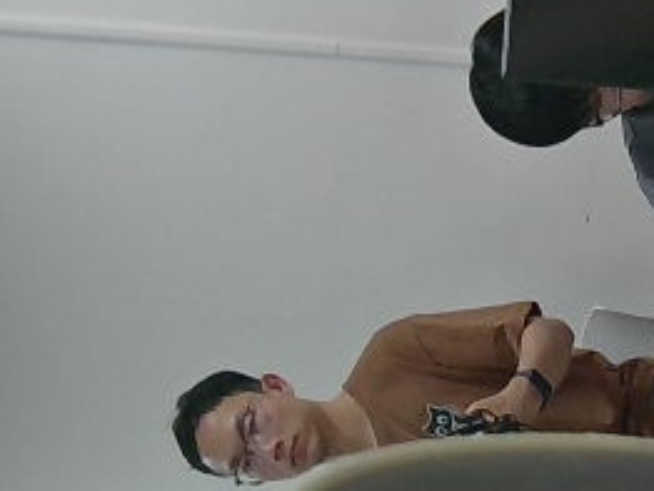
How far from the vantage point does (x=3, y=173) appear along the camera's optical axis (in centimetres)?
286.7

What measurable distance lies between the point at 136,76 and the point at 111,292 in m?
0.554

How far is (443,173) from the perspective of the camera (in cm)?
271.4

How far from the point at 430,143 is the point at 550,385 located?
3.076 ft

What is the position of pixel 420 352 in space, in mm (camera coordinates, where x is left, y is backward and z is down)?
(-165, -2046, 191)

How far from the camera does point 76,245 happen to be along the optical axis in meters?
2.912

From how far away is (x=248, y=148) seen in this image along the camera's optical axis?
2757 mm

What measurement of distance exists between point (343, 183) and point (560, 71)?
2081 mm

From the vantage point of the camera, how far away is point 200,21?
2.663 metres

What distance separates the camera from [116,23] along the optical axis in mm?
2694

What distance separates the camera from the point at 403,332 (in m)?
2.077

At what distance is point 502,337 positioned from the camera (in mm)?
1999

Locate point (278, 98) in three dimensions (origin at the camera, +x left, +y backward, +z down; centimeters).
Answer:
(10.5, -270.3, -33.2)

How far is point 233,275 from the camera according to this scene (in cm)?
288.9

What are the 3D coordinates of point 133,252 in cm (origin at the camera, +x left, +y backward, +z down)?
(46.0, -290.1, 2.2)

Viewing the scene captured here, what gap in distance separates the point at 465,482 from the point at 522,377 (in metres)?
1.764

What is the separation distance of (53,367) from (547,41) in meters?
2.545
